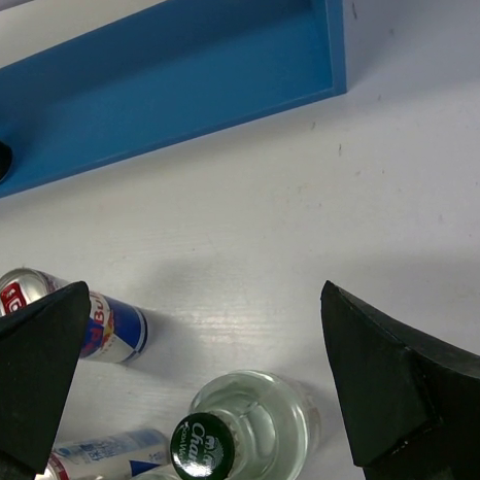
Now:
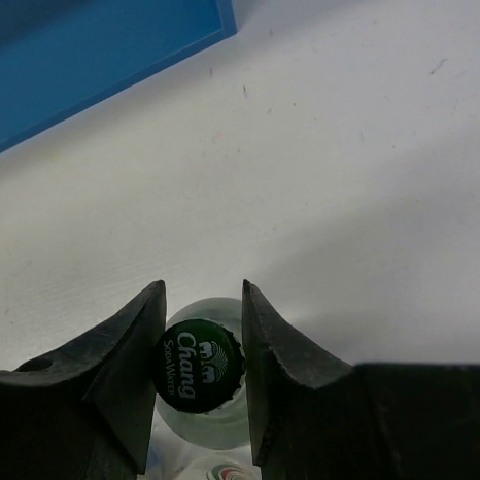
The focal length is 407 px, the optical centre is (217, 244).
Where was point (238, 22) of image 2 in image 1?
[349, 83]
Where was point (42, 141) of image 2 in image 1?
[156, 158]
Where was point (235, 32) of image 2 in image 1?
[344, 92]
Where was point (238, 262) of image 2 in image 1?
[293, 305]
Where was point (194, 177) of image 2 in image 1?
[274, 219]
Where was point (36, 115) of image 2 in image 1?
[156, 135]
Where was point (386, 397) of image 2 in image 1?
on the gripper
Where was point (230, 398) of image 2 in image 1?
on the gripper
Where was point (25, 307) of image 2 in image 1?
[112, 294]
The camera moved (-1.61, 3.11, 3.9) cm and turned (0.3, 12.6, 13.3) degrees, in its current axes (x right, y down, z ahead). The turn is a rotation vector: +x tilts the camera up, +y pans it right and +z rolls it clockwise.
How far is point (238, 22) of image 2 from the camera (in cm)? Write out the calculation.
In image 1: (349, 83)
Lens distortion: small
Without the rotation = (349, 83) rotated by (-0.3, -12.6, -13.3) degrees = (218, 76)
Parallax in y = 76 - 22 = 54 px
Pixels from centre = 76 - 244 = -168 px
Depth = (focal length * move down - pixels from centre * move ahead) / parallax = (407 * 3.11 - (-168) * 3.9) / 54 = (1265.77 - (-655.2)) / 54 = 1920.97 / 54 = 35.6 cm
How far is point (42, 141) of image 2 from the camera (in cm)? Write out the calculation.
In image 1: (156, 158)
Lens distortion: small
Without the rotation = (156, 158) rotated by (-0.3, -12.6, -13.3) degrees = (41, 183)
Parallax in y = 183 - 141 = 42 px
Pixels from centre = 183 - 244 = -61 px
Depth = (focal length * move down - pixels from centre * move ahead) / parallax = (407 * 3.11 - (-61) * 3.9) / 42 = (1265.77 - (-237.9)) / 42 = 1503.67 / 42 = 35.8 cm
